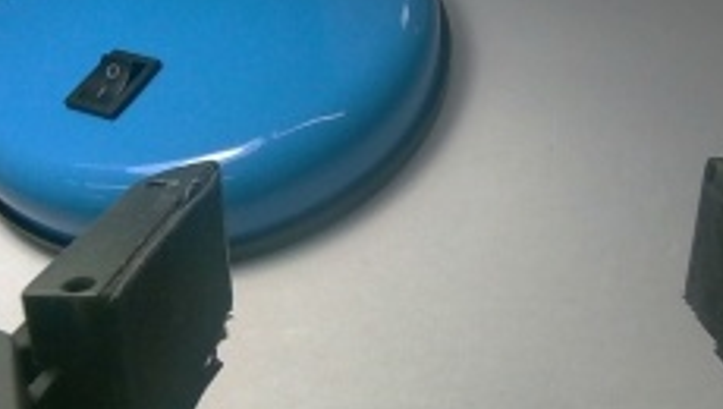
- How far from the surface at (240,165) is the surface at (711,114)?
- 124 millimetres
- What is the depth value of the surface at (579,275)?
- 155 millimetres
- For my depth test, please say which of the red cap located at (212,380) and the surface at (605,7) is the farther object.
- not found
